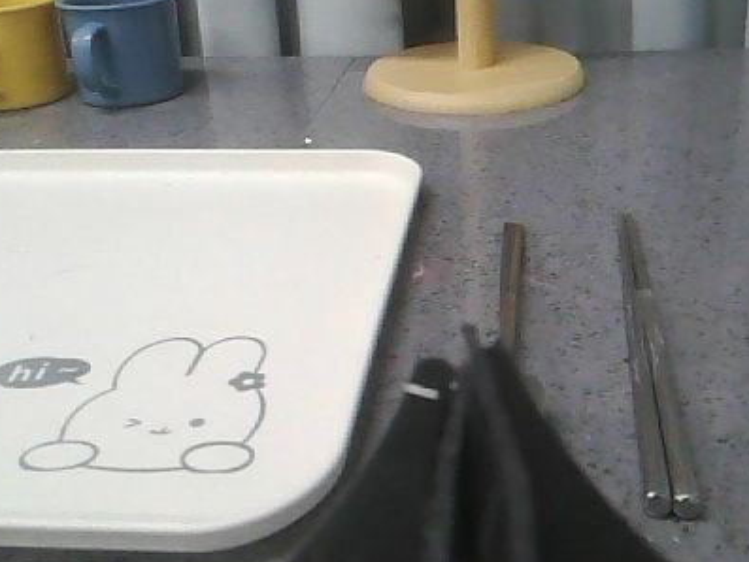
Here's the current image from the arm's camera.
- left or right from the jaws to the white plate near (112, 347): left
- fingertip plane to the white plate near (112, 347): 18.3 centimeters
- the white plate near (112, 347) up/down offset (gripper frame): down 10.0 centimeters
